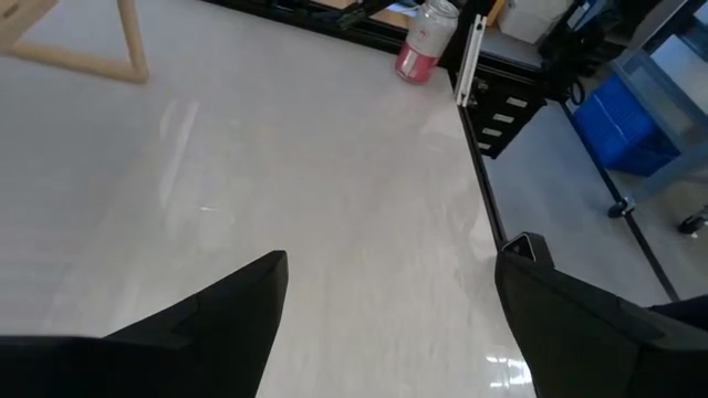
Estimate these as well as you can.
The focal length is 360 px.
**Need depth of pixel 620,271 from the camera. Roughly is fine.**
approximately 1.79m

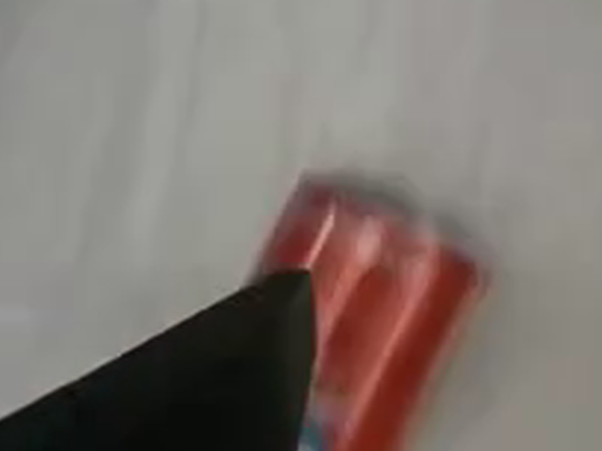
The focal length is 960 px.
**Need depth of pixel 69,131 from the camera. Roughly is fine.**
approximately 0.36m

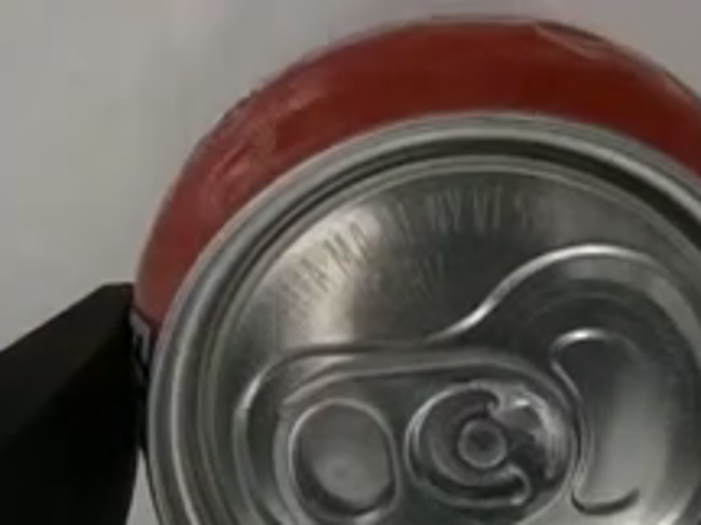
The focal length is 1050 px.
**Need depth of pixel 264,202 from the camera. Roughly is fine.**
approximately 0.09m

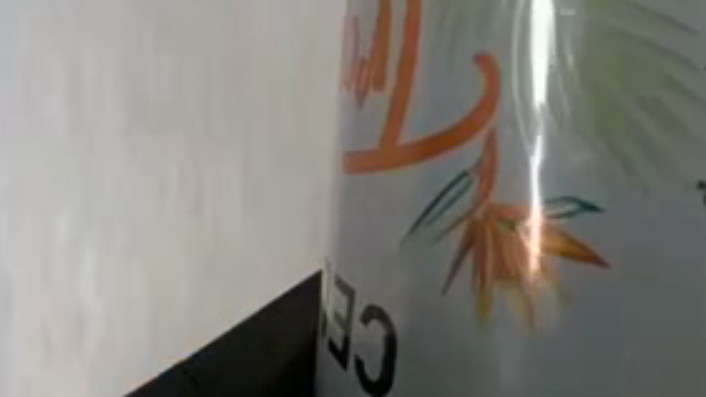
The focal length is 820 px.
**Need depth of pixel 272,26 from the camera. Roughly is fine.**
approximately 0.43m

